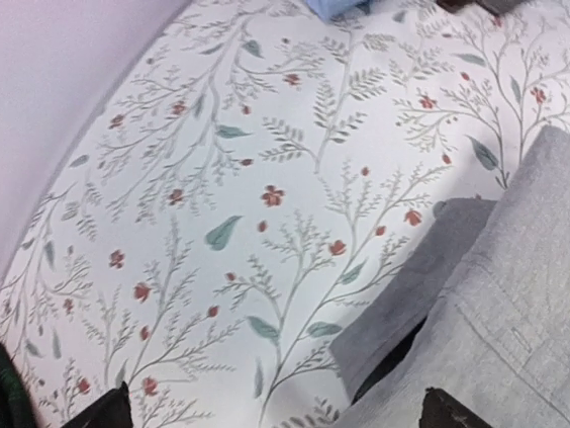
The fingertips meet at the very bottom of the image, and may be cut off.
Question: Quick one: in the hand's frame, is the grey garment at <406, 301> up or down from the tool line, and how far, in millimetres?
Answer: 29 mm down

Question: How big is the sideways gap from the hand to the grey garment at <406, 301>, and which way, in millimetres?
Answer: 77 mm right

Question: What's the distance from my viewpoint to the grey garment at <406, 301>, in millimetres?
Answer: around 191 mm

